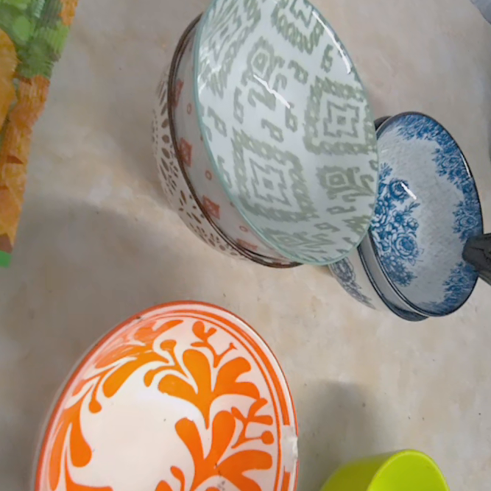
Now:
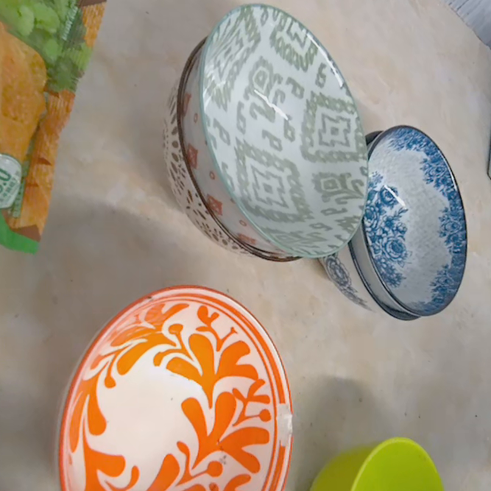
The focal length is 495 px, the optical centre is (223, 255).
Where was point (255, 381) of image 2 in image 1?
[256, 400]
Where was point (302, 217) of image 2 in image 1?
[305, 216]
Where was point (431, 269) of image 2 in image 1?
[445, 267]
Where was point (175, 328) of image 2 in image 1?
[168, 344]
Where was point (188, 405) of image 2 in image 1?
[183, 427]
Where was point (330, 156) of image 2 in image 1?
[336, 148]
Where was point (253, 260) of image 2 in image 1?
[252, 265]
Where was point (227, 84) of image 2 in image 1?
[223, 68]
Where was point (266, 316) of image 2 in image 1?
[266, 322]
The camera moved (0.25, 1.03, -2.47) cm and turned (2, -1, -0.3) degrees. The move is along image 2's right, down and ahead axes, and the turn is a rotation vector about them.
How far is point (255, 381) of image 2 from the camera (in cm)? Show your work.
Same point in image 1: (256, 400)
Lens distortion: small, but non-square pixels can throw off triangulation
Depth by eye ≈ 24.3 cm
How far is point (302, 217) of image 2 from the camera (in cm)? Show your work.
Same point in image 1: (305, 216)
Lens distortion: small
Without the rotation = (305, 216) rotated by (-2, 1, 0.3) degrees = (314, 234)
Shift in y = 234 - 217 = 17 px
Pixels from centre = 234 - 255 = -21 px
Depth = (focal length * move down - pixels from centre * move ahead) / shift = (495 * 1.03 - (-21) * (-2.47)) / 17 = (509.85 - 51.87) / 17 = 457.98 / 17 = 26.9 cm
